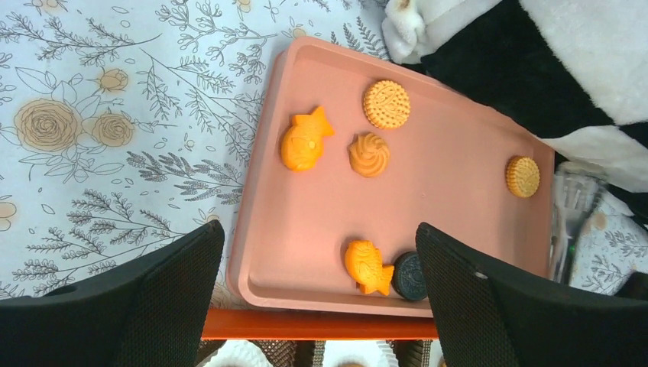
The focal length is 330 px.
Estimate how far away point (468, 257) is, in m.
0.101
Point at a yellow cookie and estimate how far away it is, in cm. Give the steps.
Pixel: (385, 95)
Edges: (387, 80), (387, 128)
Size in pixels = 128 - 80 = 48 px
True size ≈ 4.7 cm
Distance from the camera = focal length * true size / size in pixels = 330 * 4.7 / 48 = 32.3 cm
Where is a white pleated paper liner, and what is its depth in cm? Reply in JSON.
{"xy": [370, 353], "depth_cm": 30.4}
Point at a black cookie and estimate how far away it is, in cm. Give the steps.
Pixel: (408, 282)
Edges: (402, 255), (412, 300)
Size in pixels = sqrt((412 - 402)^2 + (300 - 255)^2) = 46 px
True size ≈ 4.3 cm
Distance from the camera = focal length * true size / size in pixels = 330 * 4.3 / 46 = 30.8 cm
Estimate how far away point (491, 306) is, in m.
0.083
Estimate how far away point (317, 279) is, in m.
0.291
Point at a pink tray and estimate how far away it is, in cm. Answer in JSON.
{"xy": [311, 209], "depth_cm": 29.3}
